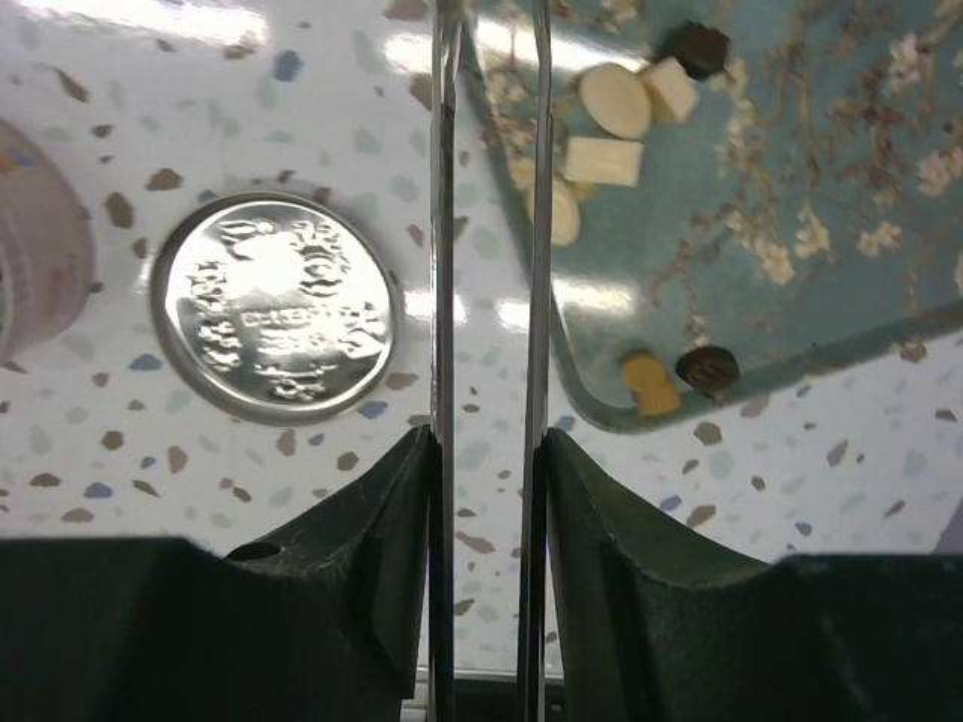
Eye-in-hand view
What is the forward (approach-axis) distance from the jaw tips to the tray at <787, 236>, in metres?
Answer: about 0.188m
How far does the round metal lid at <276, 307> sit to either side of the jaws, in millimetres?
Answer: left 123mm
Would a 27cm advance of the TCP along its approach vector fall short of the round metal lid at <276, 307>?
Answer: nope
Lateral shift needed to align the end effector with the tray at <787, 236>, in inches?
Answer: right 6.6in
